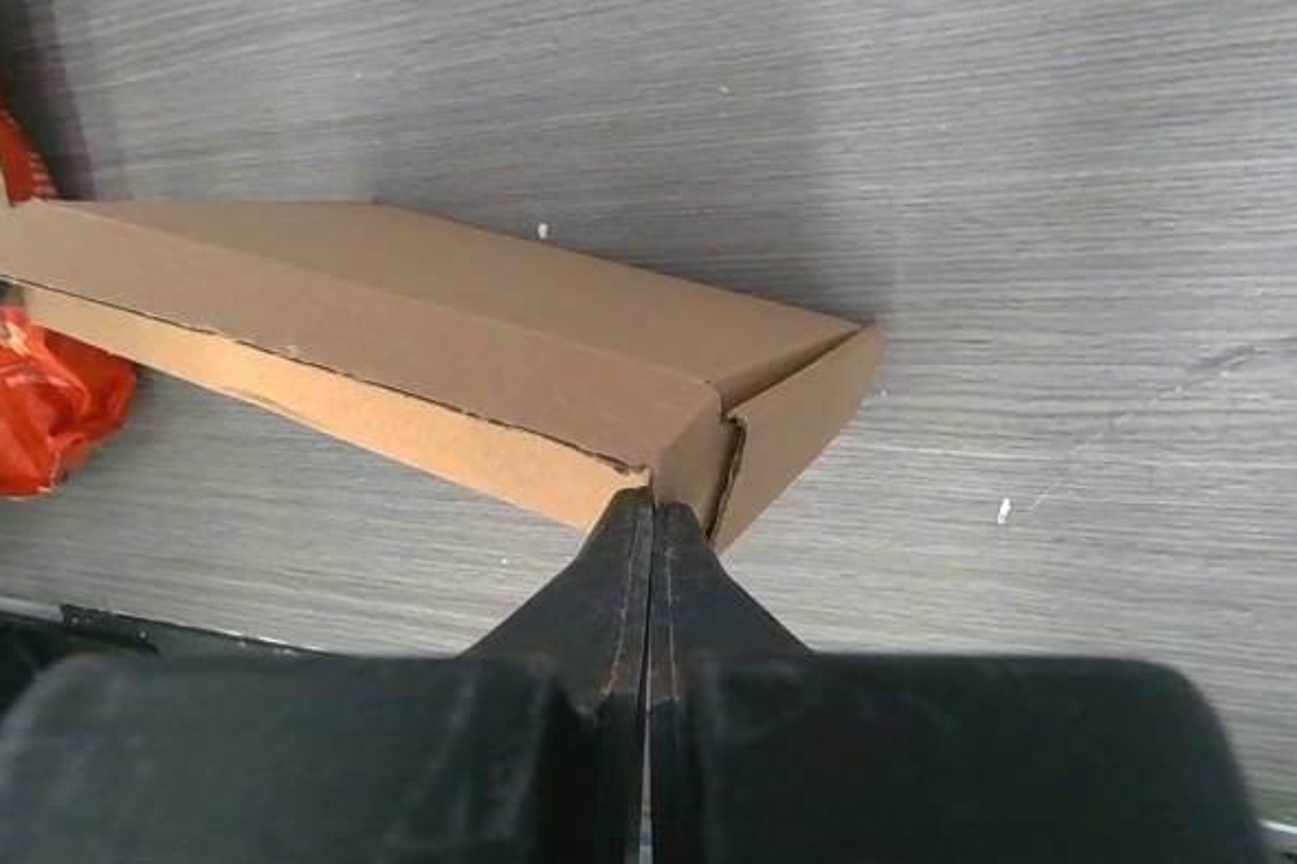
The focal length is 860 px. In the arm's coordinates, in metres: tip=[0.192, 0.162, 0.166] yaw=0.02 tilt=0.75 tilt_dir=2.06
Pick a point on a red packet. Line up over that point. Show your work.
Red packet: pixel (16, 383)
Going straight down, the gripper lands at: (691, 487)
Offset right in the image ≈ -0.350 m
Offset up in the image ≈ -0.022 m, after correcting for the viewing angle (in raw pixels, the point is above the landing spot)
Image right, in the arm's axes = (cos(yaw), sin(yaw)) = (cos(0.02), sin(0.02)) = (1.000, 0.020)
Image up, in the arm's axes = (-sin(yaw), cos(yaw)) = (-0.020, 1.000)
Move = offset right × image right + offset up × image up = -0.350 × (1.000, 0.020) + (-0.022) × (-0.020, 1.000) = (-0.350, -0.029) m
Target = tip + move = (0.192, 0.162) + (-0.350, -0.029) = (-0.158, 0.133) m
Distance to move = √((-0.350)² + (-0.029)²) = 0.351 m
Lined up to begin with (within 0.02 m)? 0.351 ≥ 0.02, so no
